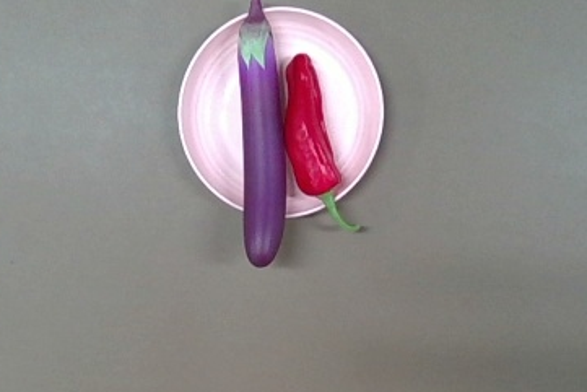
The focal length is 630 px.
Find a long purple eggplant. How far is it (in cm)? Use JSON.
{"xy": [259, 74], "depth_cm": 57.2}
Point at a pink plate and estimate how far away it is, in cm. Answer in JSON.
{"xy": [208, 95], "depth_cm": 62.2}
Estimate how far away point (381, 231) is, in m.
0.644
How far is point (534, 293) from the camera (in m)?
0.647
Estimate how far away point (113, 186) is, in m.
0.651
